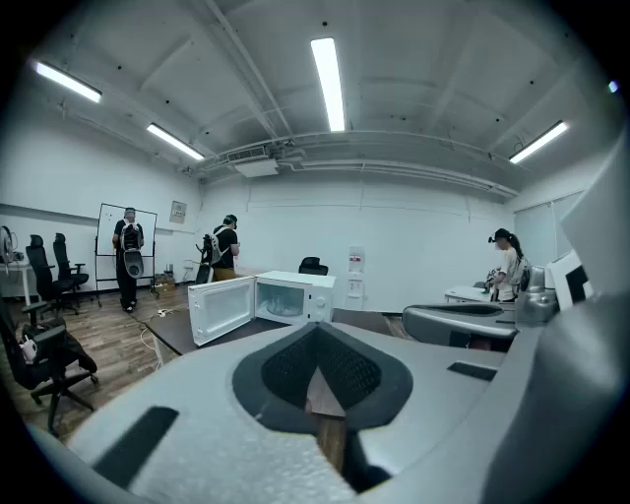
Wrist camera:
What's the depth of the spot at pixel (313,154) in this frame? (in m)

About 2.73 m.

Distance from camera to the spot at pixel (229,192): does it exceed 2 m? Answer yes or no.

Yes.

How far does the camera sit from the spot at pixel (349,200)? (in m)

About 2.88 m.

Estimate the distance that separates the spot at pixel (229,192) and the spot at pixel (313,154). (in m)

About 2.41 m.

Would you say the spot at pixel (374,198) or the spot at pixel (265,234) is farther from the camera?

The spot at pixel (265,234).

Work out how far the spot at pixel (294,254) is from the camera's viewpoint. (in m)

About 3.06 m.

